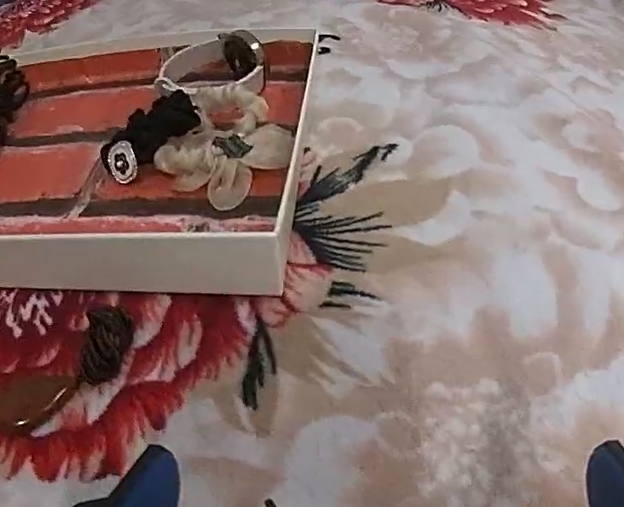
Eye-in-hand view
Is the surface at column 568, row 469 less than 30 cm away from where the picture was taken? yes
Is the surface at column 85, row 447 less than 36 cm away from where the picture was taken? yes
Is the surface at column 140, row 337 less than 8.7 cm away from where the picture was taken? no
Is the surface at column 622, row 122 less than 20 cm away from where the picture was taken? no
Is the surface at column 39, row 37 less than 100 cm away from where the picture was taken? yes
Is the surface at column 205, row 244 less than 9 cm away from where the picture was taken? no
